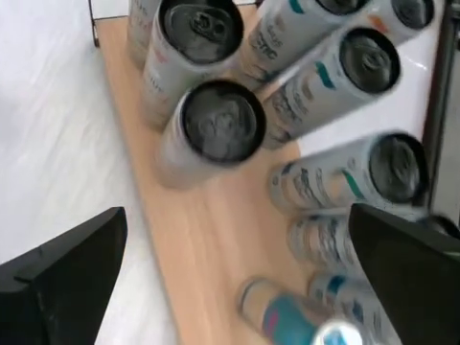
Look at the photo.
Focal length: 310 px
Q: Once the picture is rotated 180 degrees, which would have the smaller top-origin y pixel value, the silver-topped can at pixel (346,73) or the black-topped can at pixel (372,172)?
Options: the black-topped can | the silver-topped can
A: the black-topped can
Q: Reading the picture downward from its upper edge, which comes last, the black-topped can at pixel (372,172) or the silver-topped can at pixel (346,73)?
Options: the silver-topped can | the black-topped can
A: the black-topped can
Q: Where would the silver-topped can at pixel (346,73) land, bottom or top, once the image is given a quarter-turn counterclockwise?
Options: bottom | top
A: top
